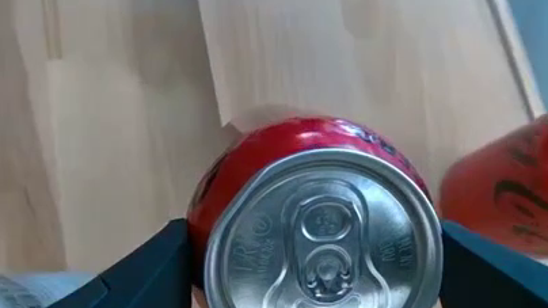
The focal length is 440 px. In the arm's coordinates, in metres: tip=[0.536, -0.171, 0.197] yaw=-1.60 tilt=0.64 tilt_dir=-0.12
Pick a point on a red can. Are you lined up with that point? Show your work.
Red can: pixel (318, 244)
Spot straight below the gripper: (324, 238)
Offset right in the picture ≈ -0.004 m
Offset up in the picture ≈ -0.003 m
Picture right, in the arm's axes = (cos(yaw), sin(yaw)) = (cos(-1.60), sin(-1.60)) = (-0.029, -1.000)
Picture up, in the arm's axes = (-sin(yaw), cos(yaw)) = (1.000, -0.029)
Move = offset right × picture right + offset up × picture up = -0.004 × (-0.029, -1.000) + (-0.003) × (1.000, -0.029) = (-0.003, 0.004) m
Target = tip + move = (0.536, -0.171) + (-0.003, 0.004) = (0.533, -0.167) m
Length of the move = √((-0.003)² + 0.004²) = 0.005 m
Lined up (within 0.02 m)? 0.005 < 0.02, so yes
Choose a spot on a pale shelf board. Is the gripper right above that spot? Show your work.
Pale shelf board: pixel (274, 42)
Spot straight below the gripper: (324, 238)
Offset right in the picture ≈ -0.006 m
Offset up in the picture ≈ 0.143 m
Picture right, in the arm's axes = (cos(yaw), sin(yaw)) = (cos(-1.60), sin(-1.60)) = (-0.029, -1.000)
Picture up, in the arm's axes = (-sin(yaw), cos(yaw)) = (1.000, -0.029)
Move = offset right × picture right + offset up × picture up = -0.006 × (-0.029, -1.000) + 0.143 × (1.000, -0.029) = (0.143, 0.002) m
Target = tip + move = (0.536, -0.171) + (0.143, 0.002) = (0.679, -0.169) m
Length of the move = √(0.143² + 0.002²) = 0.143 m
Lined up (within 0.02 m)? 0.143 ≥ 0.02, so no
